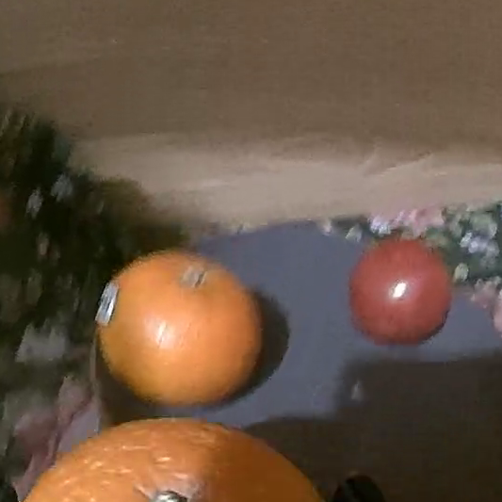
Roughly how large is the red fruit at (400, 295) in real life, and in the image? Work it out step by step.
True size: about 4.7 cm
Opposite edges: (400, 239), (400, 343)
Size in pixels = 343 - 239 = 104 px
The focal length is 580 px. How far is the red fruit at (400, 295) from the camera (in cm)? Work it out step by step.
Depth = focal length * true size / size in pixels = 580 * 4.7 / 104 = 26.2 cm
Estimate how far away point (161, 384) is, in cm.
20.6
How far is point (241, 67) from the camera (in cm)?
28.6
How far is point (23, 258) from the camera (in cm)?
24.4
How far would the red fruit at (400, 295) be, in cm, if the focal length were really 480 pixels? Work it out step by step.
Depth = focal length * true size / size in pixels = 480 * 4.7 / 104 = 21.7 cm
